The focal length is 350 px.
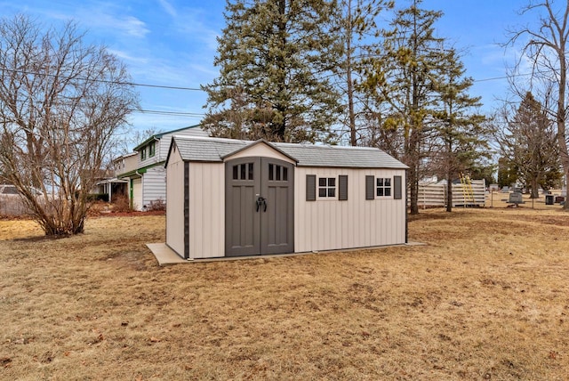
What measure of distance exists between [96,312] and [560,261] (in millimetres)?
7814

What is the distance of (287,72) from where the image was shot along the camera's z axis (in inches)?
614

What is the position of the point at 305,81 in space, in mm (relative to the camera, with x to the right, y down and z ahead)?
(945, -4929, 15938)

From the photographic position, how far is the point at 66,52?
1001 centimetres

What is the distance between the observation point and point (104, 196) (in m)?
25.0

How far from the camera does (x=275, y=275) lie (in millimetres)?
5590

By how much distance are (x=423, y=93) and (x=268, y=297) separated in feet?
43.6

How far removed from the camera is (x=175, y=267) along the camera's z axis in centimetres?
611

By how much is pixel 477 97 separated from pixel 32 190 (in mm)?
16616

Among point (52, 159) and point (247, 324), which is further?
point (52, 159)

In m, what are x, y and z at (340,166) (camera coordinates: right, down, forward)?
(1.26, -0.53, 7.87)

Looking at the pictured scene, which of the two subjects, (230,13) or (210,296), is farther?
(230,13)

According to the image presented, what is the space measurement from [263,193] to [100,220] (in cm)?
1012

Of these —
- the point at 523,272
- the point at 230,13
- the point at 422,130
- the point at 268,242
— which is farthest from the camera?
the point at 230,13

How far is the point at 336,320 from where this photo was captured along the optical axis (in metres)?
3.71

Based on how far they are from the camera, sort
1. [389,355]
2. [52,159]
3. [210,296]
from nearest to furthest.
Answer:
[389,355]
[210,296]
[52,159]

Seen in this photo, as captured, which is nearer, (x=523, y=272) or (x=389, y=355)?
(x=389, y=355)

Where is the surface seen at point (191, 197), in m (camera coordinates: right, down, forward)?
(-1.73, 0.12, 6.55)

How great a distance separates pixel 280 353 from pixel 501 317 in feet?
8.35

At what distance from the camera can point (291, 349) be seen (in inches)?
119

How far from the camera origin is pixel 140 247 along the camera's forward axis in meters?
8.15

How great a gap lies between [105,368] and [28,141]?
9.24 m

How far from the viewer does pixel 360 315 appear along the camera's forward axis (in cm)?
385
